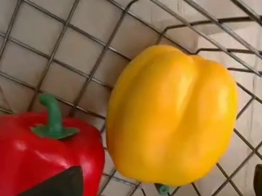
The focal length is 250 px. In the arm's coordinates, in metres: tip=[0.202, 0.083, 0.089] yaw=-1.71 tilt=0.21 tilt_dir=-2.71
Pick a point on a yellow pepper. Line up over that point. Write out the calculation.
Yellow pepper: at (171, 115)
Spot straight below the gripper: (156, 141)
Offset right in the picture: about 0.008 m
Offset up in the picture: about 0.013 m
Picture right, in the arm's axes = (cos(yaw), sin(yaw)) = (cos(-1.71), sin(-1.71)) = (-0.139, -0.990)
Picture up, in the arm's axes = (-sin(yaw), cos(yaw)) = (0.990, -0.139)
Move = offset right * picture right + offset up * picture up = 0.008 * (-0.139, -0.990) + 0.013 * (0.990, -0.139) = (0.012, -0.010) m
Target = tip + move = (0.202, 0.083) + (0.012, -0.010) = (0.214, 0.073) m
Distance to move = sqrt(0.012^2 + (-0.010)^2) = 0.016 m
Lined up before the move (within 0.02 m)? 0.016 < 0.02, so yes
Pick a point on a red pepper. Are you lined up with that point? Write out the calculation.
Red pepper: at (37, 161)
Spot straight below the gripper: (156, 141)
Offset right in the picture: about -0.062 m
Offset up in the picture: about -0.005 m
Picture right, in the arm's axes = (cos(yaw), sin(yaw)) = (cos(-1.71), sin(-1.71)) = (-0.139, -0.990)
Picture up, in the arm's axes = (-sin(yaw), cos(yaw)) = (0.990, -0.139)
Move = offset right * picture right + offset up * picture up = -0.062 * (-0.139, -0.990) + (-0.005) * (0.990, -0.139) = (0.004, 0.062) m
Target = tip + move = (0.202, 0.083) + (0.004, 0.062) = (0.206, 0.145) m
Distance to move = sqrt(0.004^2 + 0.062^2) = 0.062 m
Lined up (within 0.02 m)? 0.062 >= 0.02, so no
